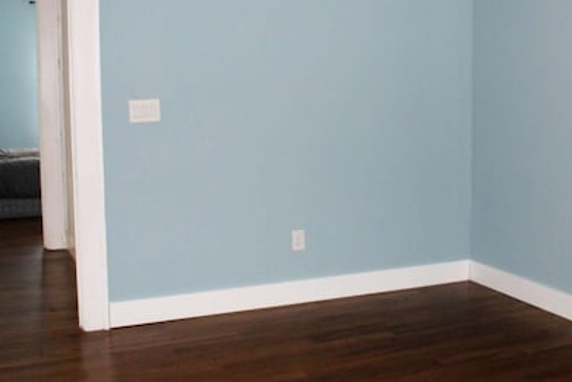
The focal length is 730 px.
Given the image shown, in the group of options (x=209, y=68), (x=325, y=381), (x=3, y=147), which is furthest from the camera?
(x=3, y=147)

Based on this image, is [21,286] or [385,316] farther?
[21,286]

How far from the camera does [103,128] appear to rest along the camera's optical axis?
3.82m

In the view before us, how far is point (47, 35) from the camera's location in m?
5.87

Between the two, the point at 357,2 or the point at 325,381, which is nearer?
the point at 325,381

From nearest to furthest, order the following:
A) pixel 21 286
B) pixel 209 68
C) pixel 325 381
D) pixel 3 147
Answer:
1. pixel 325 381
2. pixel 209 68
3. pixel 21 286
4. pixel 3 147

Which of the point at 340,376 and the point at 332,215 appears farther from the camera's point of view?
the point at 332,215

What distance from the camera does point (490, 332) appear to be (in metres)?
3.75

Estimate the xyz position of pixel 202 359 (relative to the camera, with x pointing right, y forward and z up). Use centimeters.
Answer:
(-39, 352, -79)

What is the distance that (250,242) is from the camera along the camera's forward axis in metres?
4.17

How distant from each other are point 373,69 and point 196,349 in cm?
188

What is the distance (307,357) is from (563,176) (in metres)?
1.67

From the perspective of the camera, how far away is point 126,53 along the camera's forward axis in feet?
12.5

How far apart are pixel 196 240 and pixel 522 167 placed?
1905 millimetres

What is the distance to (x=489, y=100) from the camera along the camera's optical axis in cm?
441

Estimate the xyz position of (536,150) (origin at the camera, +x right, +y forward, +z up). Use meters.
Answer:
(1.41, 4.04, 0.23)

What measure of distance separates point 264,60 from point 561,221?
6.08 feet

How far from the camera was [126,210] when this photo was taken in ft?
12.9

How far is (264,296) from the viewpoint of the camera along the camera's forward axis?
4228 mm

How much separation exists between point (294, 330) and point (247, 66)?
144 cm

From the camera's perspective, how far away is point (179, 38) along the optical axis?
3.87 metres

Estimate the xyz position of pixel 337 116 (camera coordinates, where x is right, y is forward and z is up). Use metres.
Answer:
(0.30, 4.25, 0.44)

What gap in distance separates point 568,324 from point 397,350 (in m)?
0.99
